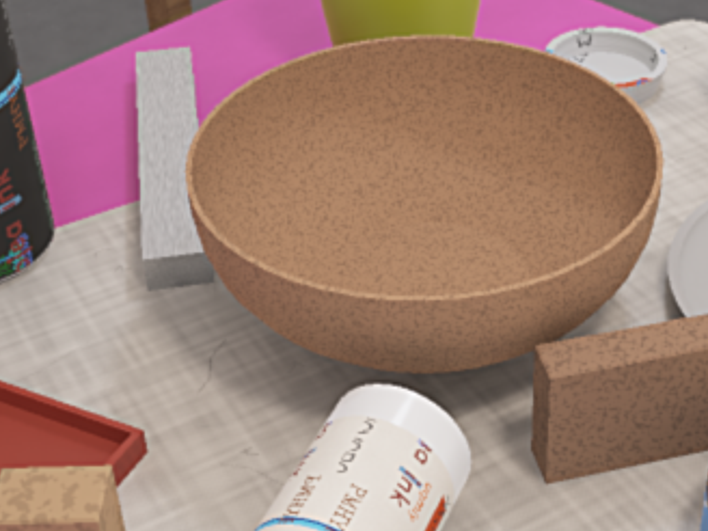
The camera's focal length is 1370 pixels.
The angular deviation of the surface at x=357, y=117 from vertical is 27°.
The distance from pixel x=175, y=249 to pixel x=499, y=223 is 13.2cm.
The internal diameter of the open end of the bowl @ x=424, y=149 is 17.0cm.
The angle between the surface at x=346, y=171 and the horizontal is 41°.
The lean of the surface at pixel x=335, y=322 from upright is 7°.
